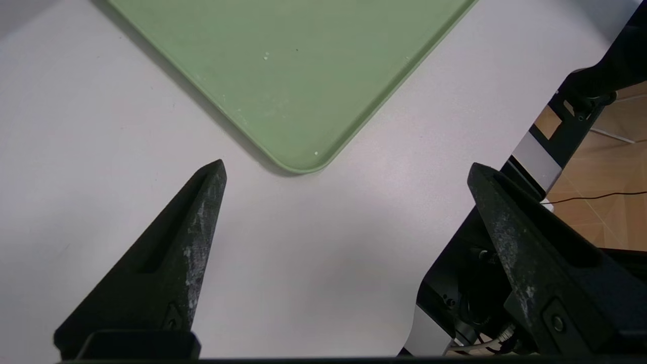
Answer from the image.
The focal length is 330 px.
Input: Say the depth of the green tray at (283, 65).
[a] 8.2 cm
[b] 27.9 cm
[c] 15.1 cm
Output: [b] 27.9 cm
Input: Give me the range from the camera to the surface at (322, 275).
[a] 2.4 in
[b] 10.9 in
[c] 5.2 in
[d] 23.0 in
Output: [b] 10.9 in
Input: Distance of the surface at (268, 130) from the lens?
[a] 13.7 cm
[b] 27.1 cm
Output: [b] 27.1 cm
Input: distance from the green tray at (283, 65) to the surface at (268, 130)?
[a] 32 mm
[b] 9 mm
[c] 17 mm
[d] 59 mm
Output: [d] 59 mm
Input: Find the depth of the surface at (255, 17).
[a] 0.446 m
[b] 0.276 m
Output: [b] 0.276 m
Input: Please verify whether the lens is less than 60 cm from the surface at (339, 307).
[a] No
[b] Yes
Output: [b] Yes
